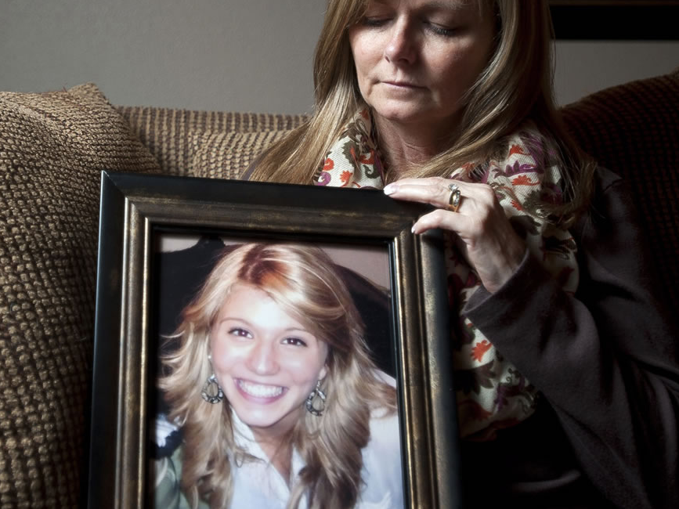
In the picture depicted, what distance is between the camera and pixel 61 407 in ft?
2.96

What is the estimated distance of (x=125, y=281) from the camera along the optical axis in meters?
0.93

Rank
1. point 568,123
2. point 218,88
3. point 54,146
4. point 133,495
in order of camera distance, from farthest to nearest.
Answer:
1. point 218,88
2. point 568,123
3. point 54,146
4. point 133,495

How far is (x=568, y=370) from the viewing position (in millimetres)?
1053

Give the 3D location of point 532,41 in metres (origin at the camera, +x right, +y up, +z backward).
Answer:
(0.25, 0.28, -1.23)

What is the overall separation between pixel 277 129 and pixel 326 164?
1.22 feet

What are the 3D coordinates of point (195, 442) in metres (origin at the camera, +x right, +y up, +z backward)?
(-0.14, -0.18, -0.91)

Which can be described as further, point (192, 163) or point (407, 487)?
point (192, 163)

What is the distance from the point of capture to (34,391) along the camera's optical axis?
2.91ft

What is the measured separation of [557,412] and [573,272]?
0.17 meters

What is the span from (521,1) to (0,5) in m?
1.34

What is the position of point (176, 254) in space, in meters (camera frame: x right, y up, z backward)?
(-0.17, 0.00, -0.97)

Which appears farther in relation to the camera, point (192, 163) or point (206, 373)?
point (192, 163)

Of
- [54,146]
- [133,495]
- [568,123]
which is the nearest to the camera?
[133,495]

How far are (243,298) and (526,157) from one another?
1.43 ft

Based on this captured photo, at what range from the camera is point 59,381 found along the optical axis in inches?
35.7

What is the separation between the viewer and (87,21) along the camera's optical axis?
6.82 ft

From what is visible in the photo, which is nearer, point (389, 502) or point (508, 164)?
point (389, 502)

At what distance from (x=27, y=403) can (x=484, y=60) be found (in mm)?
712

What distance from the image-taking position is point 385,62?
117 cm

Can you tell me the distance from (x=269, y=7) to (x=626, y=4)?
2.77 feet

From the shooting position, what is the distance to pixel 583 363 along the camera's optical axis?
3.46 ft

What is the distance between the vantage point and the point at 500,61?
1.20 meters
